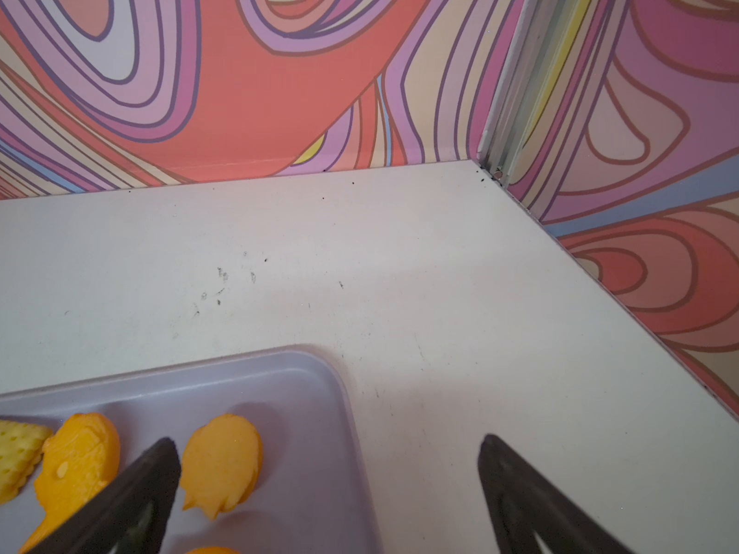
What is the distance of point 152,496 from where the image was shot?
0.075 m

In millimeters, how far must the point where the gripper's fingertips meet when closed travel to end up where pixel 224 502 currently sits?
86

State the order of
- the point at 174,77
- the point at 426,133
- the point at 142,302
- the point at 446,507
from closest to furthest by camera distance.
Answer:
1. the point at 446,507
2. the point at 142,302
3. the point at 174,77
4. the point at 426,133

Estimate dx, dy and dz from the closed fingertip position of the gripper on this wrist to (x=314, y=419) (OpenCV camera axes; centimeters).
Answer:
(-2.2, 2.8, 8.6)

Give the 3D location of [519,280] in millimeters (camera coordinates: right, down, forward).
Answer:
(124, 3, 280)

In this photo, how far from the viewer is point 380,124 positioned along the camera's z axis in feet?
1.327

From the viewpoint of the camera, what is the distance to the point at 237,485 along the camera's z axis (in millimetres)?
141

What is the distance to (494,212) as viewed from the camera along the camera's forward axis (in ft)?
1.143

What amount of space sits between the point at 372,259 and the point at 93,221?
0.291 metres

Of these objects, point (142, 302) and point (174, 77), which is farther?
point (174, 77)

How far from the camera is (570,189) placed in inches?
14.91

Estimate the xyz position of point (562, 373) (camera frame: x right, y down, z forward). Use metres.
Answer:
(0.125, 0.059, 0.223)

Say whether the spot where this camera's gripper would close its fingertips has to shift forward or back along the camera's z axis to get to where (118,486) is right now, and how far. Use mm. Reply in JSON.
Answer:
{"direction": "back", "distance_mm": 28}

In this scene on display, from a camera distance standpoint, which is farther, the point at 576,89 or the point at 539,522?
the point at 576,89

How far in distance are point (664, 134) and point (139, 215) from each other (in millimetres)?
488

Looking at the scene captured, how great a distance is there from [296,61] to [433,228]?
23.0 cm

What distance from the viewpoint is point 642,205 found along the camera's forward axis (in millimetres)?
313

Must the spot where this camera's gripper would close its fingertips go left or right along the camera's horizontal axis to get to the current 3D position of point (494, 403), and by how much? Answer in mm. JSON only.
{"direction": "right", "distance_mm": 86}

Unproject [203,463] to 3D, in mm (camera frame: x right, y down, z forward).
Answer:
(-84, 88, 147)

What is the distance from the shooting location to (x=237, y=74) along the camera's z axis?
0.329 metres

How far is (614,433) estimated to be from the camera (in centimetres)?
19.8

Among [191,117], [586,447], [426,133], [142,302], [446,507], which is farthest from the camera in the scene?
[426,133]

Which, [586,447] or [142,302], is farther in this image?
[142,302]

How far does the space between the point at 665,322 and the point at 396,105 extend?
13.41 inches

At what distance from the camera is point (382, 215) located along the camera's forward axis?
0.335m

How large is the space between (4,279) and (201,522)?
27.3cm

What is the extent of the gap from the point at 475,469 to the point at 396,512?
4.8cm
